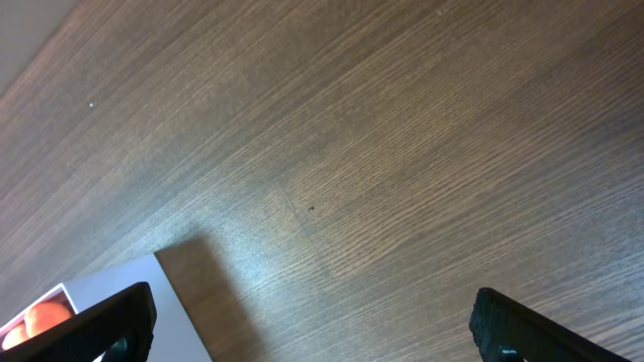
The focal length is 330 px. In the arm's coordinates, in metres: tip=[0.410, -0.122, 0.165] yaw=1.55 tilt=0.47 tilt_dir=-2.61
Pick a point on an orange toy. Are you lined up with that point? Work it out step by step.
Orange toy: pixel (47, 315)
Where the gripper would land: (376, 216)
Error right in the image ≈ -0.260 m
Error up in the image ≈ -0.082 m
Image right, in the arm's axes = (cos(yaw), sin(yaw)) = (cos(1.55), sin(1.55)) = (0.021, 1.000)
Image up, in the arm's axes = (-sin(yaw), cos(yaw)) = (-1.000, 0.021)
Move = error right * image right + error up * image up = -0.260 * (0.021, 1.000) + (-0.082) * (-1.000, 0.021) = (0.077, -0.262) m
New position = tip + move = (0.410, -0.122) + (0.077, -0.262) = (0.487, -0.384) m
Distance to move = sqrt(0.077^2 + (-0.262)^2) = 0.273 m
Lined up (within 0.02 m)? 0.273 >= 0.02, so no
